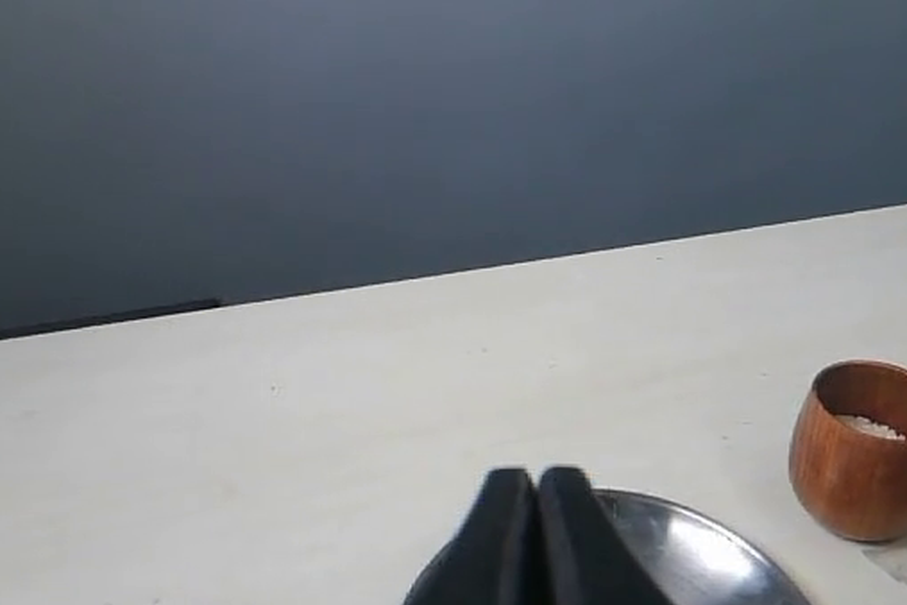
tool tip to the reddish-brown cup near <868, 484> along axis - 279 mm
required lateral move for the reddish-brown cup near <868, 484> - right
